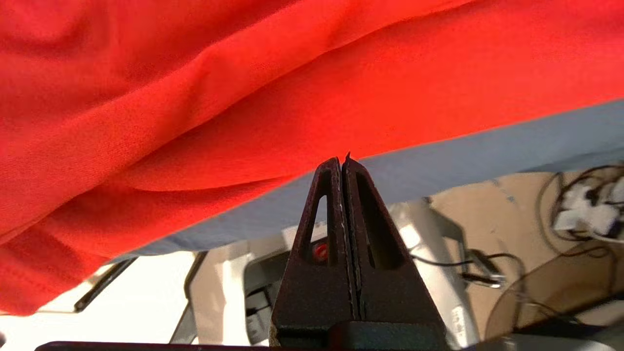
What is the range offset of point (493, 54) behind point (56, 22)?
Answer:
Looks like 4.5 cm.
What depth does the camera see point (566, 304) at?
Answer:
It's roughly 100.1 cm from the lens.
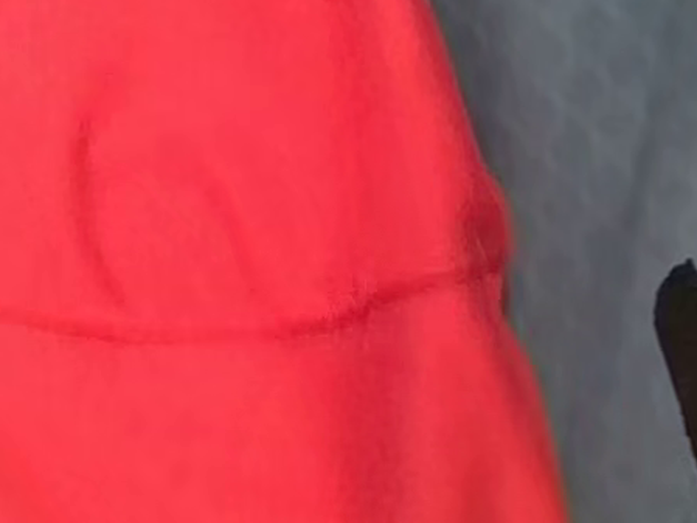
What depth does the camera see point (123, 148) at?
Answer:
It's roughly 18.1 cm from the lens.
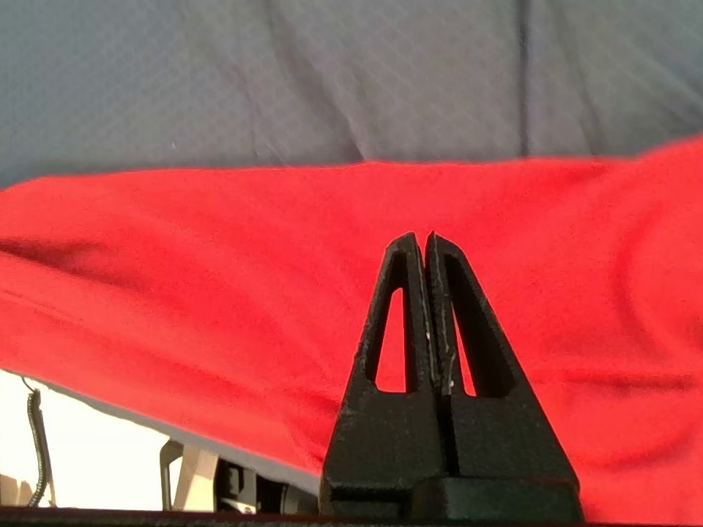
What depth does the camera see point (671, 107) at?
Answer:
It's roughly 17.0 cm from the lens.
